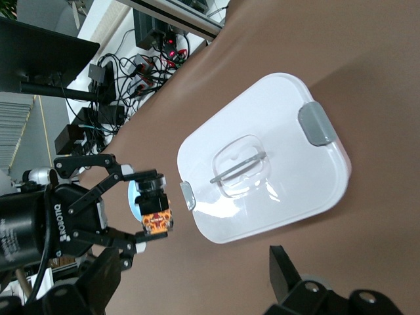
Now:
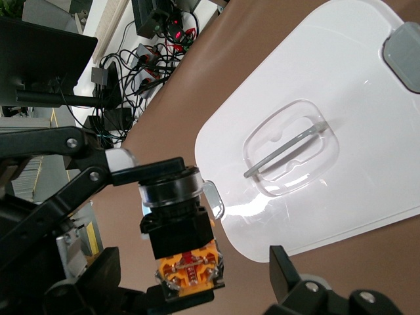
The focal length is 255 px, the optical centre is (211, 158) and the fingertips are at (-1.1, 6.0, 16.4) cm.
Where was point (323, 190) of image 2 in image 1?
[260, 197]
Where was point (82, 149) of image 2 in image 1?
[111, 164]
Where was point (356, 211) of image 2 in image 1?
[277, 212]
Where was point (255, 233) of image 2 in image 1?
[215, 222]
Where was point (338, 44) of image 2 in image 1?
[275, 104]
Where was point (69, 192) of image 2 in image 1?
[104, 183]
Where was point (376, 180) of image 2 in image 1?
[289, 194]
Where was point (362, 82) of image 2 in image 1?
[287, 132]
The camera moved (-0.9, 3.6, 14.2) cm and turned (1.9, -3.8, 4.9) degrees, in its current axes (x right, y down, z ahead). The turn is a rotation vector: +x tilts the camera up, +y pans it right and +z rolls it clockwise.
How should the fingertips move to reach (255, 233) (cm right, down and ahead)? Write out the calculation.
In image 1: (215, 222)
Lens distortion: small
With the camera's turn undone = (215, 222) rotated by (-1.9, 3.8, -4.9) degrees = (238, 230)
Parallax in x = 238 - 255 = -17 px
Pixels from centre = 238 - 211 = 27 px
Depth = (focal length × move right - pixels from centre × move ahead) / parallax = (255 × (-0.9) - 27 × 14.2) / (-17) = (-229.5 - 383.4) / (-17) = -612.9 / (-17) = 36.1 cm
Right of the camera = (x - centre x) × depth / focal length = (255 - 211) × 36.1 / 255 = 6.2 cm
Down from the camera = (y - centre y) × depth / focal length = (233 - 158) × 36.1 / 255 = 10.6 cm
From the fingertips = (right, down, depth) - fingertips = (6.2, 10.6, 36.1) - (-1.1, 6.0, 16.4) = (7.3, 4.6, 19.7) cm
Would closing now pinch that exact spot? no
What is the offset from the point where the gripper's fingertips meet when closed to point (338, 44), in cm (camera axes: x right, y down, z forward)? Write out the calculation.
In image 1: (275, 104)
Lens distortion: small
With the camera's turn undone = (275, 104) rotated by (-1.9, 3.8, -4.9) degrees = (288, 106)
Parallax in y = 106 - 44 = 62 px
Pixels from centre = 106 - 158 = -52 px
Depth = (focal length × move down - pixels from centre × move ahead) / parallax = (255 × 3.6 - (-52) × 14.2) / 62 = (918 - (-738.4)) / 62 = 1656.4 / 62 = 26.7 cm
Right of the camera ≈ 13.4 cm
Down from the camera ≈ -12.1 cm
From the fingertips = (right, down, depth) - fingertips = (13.4, -12.1, 26.7) - (-1.1, 6.0, 16.4) = (14.5, -18.1, 10.3) cm
Would closing now pinch that exact spot? no
